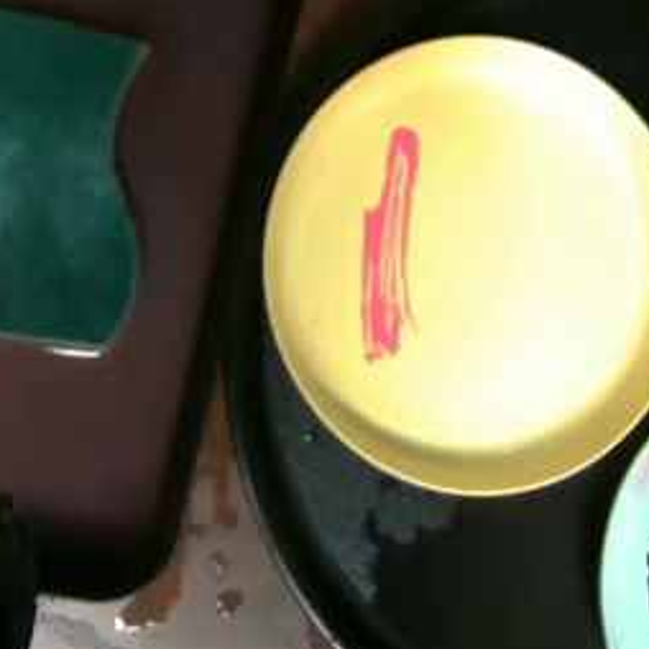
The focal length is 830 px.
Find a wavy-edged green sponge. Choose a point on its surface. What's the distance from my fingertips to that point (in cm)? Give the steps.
Where the fingertips would meet: at (336, 543), depth ≈ 9.5 cm
Wavy-edged green sponge: at (37, 180), depth ≈ 29.3 cm
Ahead = object depth − fingertip depth = 29.3 − 9.5 = 19.8 cm
Right of the fingertips ≈ -10.8 cm
Down from the fingertips ≈ -5.8 cm
Distance = √(ahead² + right² + down²) = √(19.8² + (-10.8)² + (-5.8)²) = 23.3 cm
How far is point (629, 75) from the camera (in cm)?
37.7
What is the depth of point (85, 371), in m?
0.317
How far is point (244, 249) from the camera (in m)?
0.313
